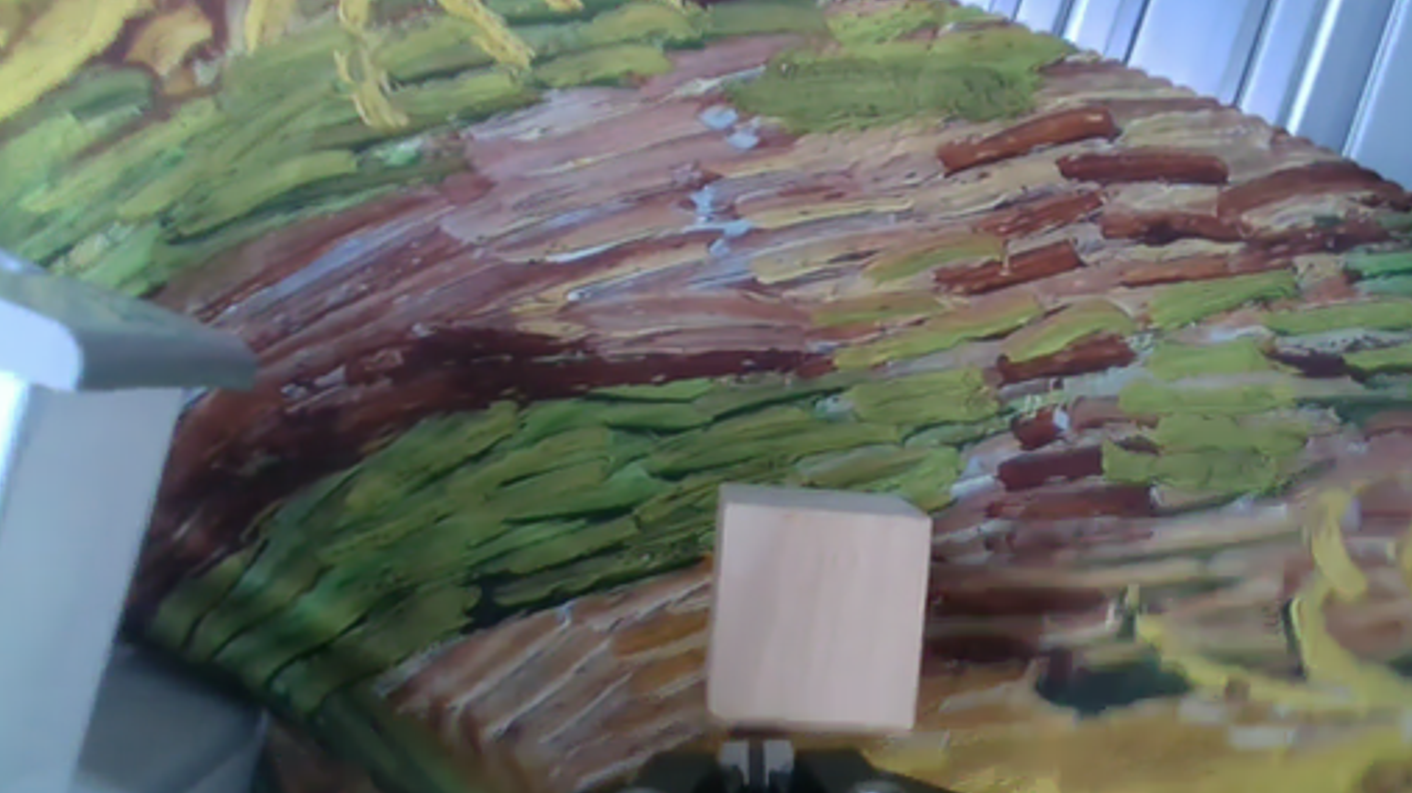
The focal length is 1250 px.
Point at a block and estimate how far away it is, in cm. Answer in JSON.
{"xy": [822, 552], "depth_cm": 36.0}
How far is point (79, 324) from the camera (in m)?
0.226
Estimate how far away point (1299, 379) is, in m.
0.420
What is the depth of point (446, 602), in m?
0.408
